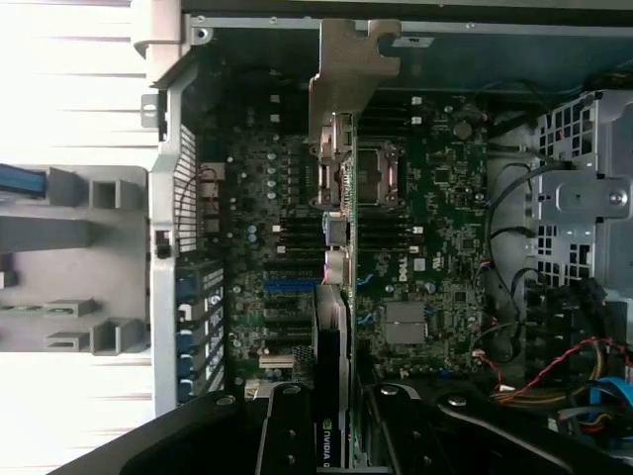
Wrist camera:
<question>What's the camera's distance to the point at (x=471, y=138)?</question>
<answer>42.3 centimeters</answer>
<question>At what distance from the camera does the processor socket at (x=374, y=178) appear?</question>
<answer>41.8 centimeters</answer>
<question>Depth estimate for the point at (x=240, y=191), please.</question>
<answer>41.6 centimeters</answer>
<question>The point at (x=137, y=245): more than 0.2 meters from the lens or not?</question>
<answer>yes</answer>
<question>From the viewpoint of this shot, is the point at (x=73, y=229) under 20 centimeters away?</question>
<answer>no</answer>
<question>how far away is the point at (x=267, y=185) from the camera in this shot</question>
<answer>41.2 centimeters</answer>
